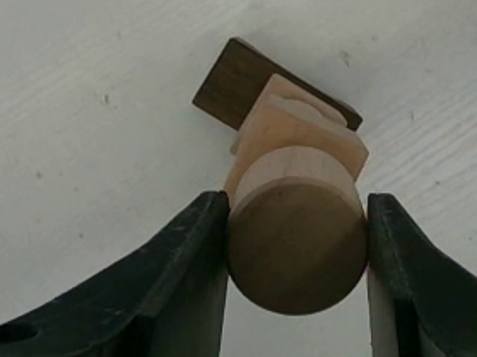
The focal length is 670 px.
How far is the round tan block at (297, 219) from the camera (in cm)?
14.5
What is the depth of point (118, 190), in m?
0.286
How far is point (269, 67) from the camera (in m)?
0.256
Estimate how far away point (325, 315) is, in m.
0.302
